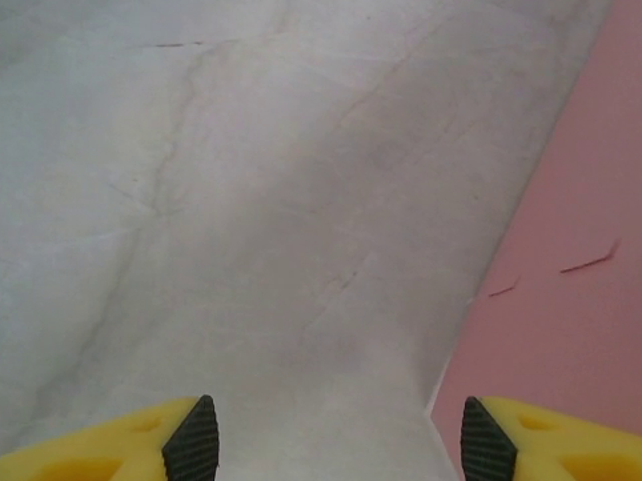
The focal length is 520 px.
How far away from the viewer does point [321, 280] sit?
18.2 centimetres
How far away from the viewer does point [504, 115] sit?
19.7 centimetres
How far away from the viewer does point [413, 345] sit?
17.7 centimetres
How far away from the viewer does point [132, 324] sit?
17.9 centimetres
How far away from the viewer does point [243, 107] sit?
19.7 centimetres
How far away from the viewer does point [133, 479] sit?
6.4 centimetres
